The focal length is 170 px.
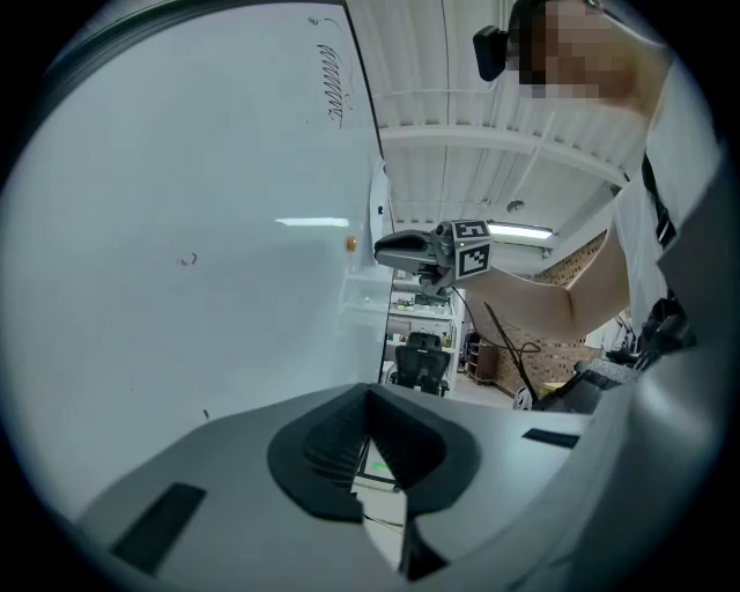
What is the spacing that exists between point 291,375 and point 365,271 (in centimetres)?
37.4

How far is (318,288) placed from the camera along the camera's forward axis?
0.254 metres

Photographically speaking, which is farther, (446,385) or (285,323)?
(446,385)

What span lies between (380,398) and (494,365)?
218.35 inches

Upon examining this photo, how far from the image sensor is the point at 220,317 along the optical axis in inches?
4.13

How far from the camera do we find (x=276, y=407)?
66 millimetres

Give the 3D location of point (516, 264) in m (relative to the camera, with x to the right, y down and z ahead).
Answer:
(2.718, -0.584, 2.693)

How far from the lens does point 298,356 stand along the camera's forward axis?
219 millimetres

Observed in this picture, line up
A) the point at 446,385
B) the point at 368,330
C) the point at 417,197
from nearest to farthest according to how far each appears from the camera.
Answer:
the point at 368,330, the point at 446,385, the point at 417,197

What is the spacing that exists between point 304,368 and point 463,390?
5.013m

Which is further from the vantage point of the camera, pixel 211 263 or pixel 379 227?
pixel 379 227

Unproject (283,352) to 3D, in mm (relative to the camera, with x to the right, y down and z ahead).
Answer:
(-103, 67, 187)

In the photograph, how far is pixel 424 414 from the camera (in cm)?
6.7

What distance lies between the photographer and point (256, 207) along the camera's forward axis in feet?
0.402

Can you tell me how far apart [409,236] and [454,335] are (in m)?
2.498

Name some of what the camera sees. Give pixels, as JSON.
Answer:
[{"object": "board", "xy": [175, 288]}]

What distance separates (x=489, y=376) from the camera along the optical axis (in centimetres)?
406.1

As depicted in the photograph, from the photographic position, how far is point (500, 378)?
3.741 m
